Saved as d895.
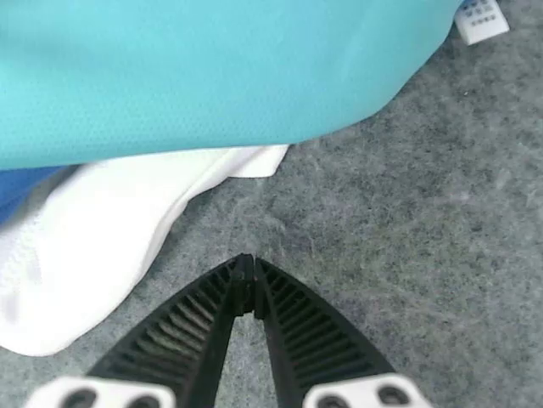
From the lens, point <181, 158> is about 0.135 m away.
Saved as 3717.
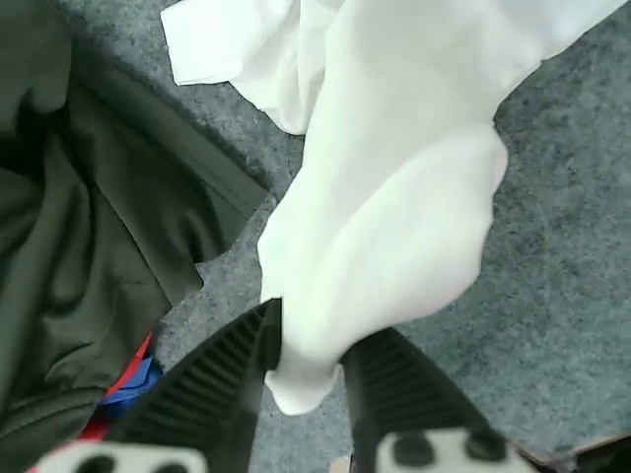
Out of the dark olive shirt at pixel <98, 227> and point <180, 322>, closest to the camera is the dark olive shirt at pixel <98, 227>.
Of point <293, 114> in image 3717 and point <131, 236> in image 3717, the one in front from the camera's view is point <131, 236> in image 3717.
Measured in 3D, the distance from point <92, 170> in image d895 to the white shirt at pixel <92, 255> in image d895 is 0.030 m.
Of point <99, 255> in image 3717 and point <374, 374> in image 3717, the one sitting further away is point <99, 255> in image 3717.
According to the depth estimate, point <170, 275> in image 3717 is 0.189 m from the camera.
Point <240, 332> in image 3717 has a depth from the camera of 0.113 m.
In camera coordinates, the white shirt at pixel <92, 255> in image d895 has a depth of 0.135 m.
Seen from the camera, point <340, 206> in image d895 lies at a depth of 0.131 m.
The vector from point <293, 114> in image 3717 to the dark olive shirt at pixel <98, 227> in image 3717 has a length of 0.098 m.
